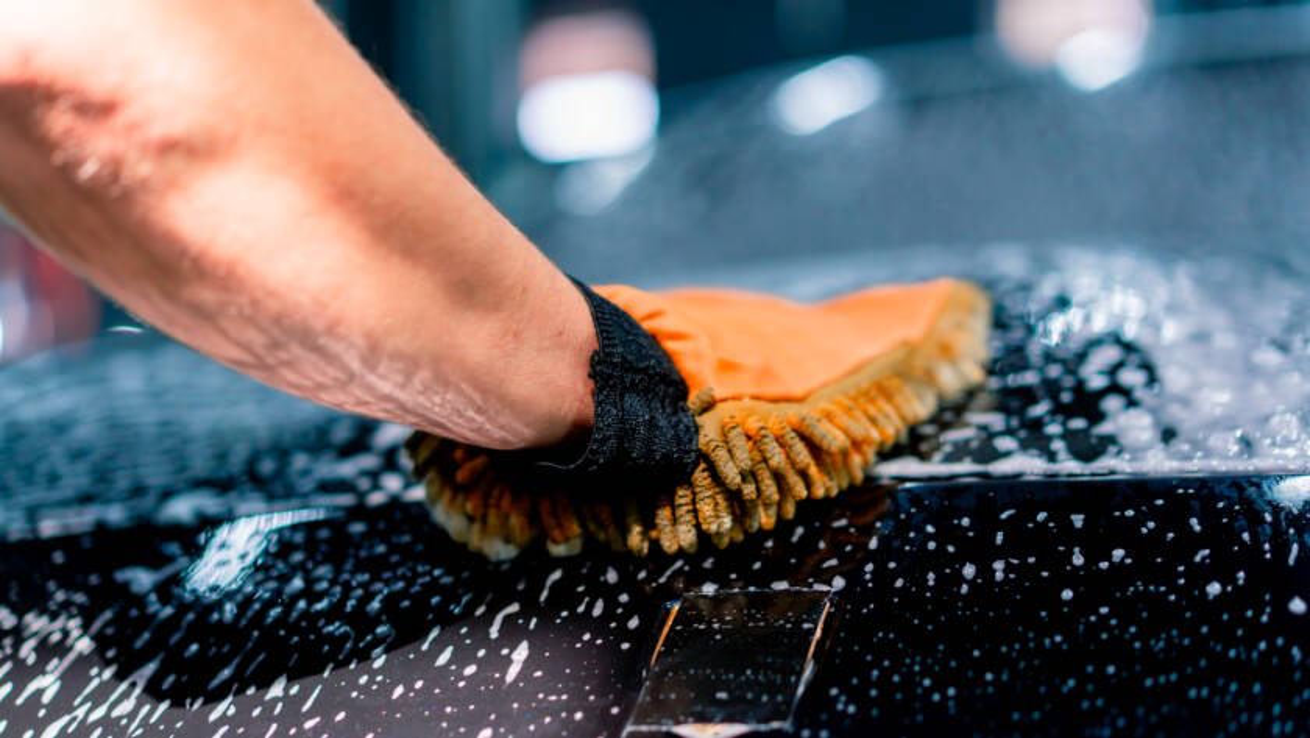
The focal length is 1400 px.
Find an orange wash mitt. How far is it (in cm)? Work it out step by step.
Pixel: (744, 420)
Edges: (445, 528), (987, 317)
Apparent span = sqrt((987 - 445)^2 + (528 - 317)^2) = 582 px
Real span ≈ 24.5 cm
Distance from the camera = focal length * real span / apparent span = 1400 * 24.5 / 582 = 58.9 cm
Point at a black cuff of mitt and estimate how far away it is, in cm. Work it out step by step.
Pixel: (633, 404)
Edges: (612, 303), (647, 481)
Apparent span = sqrt((647 - 612)^2 + (481 - 303)^2) = 181 px
Real span ≈ 7.0 cm
Distance from the camera = focal length * real span / apparent span = 1400 * 7.0 / 181 = 54.1 cm
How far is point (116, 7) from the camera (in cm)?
40.2
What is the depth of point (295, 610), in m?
0.570
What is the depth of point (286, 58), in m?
0.431
